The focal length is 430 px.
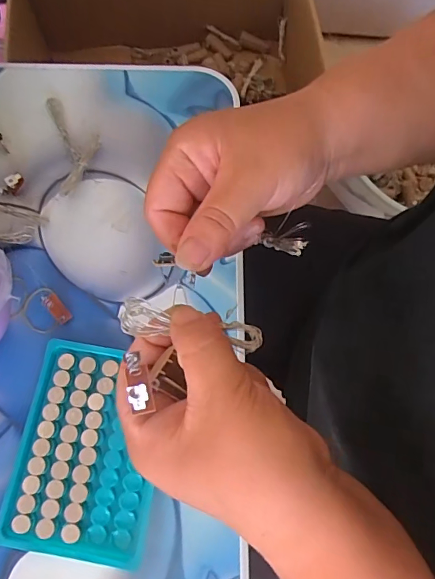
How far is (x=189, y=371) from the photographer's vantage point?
7.03 inches

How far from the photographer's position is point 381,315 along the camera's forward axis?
0.843ft

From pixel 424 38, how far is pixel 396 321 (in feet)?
0.532

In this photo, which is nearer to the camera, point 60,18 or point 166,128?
point 166,128

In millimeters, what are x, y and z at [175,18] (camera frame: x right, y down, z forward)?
(-65, -420, 673)

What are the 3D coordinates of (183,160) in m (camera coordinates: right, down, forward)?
(-0.017, -0.064, 0.215)

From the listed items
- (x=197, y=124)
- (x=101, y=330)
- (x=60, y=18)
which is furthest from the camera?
(x=60, y=18)

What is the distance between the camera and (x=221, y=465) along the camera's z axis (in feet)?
0.549

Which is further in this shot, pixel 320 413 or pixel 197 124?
pixel 320 413

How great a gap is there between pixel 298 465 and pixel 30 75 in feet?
1.297

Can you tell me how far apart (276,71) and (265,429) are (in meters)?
0.675

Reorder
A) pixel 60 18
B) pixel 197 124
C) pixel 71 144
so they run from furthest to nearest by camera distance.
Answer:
pixel 60 18 → pixel 71 144 → pixel 197 124

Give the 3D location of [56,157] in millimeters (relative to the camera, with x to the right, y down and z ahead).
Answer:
(-135, -110, 361)

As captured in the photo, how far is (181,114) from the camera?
0.384m

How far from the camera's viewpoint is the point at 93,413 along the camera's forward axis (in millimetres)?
289

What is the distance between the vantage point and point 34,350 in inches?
12.19

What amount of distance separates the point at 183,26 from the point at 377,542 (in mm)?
743

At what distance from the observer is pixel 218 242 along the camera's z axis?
7.99 inches

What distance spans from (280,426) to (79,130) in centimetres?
30.5

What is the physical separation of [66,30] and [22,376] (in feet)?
2.012

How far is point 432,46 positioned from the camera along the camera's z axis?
0.812 feet

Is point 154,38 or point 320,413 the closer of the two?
point 320,413

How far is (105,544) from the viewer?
0.882 ft
